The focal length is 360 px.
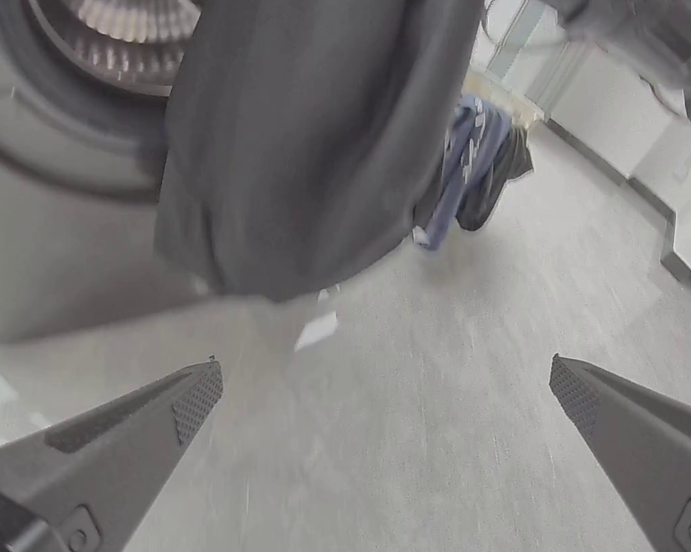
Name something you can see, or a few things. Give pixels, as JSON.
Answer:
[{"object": "garment", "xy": [311, 60]}]

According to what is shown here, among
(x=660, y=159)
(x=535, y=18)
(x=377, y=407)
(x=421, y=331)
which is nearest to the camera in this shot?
(x=377, y=407)

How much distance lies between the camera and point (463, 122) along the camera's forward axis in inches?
21.76

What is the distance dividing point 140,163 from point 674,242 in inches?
83.25

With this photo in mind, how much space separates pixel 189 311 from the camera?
21.15 inches

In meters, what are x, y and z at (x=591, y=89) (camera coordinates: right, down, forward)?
(1.606, -1.138, 1.746)

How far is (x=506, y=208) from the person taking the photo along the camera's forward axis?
43.36 inches

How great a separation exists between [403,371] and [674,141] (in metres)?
2.436

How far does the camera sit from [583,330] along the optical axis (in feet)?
2.728

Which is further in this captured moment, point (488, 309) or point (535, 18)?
point (535, 18)

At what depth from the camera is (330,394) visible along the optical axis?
0.543m

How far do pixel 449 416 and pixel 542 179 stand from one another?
50.32 inches

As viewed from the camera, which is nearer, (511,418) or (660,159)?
(511,418)

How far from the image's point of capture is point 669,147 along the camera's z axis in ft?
5.393

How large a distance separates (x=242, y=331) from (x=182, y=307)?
9.7 centimetres

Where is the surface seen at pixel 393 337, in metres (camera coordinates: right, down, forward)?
(0.084, 0.112, 0.644)

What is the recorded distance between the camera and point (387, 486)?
48.1 centimetres

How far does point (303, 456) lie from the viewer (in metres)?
0.474
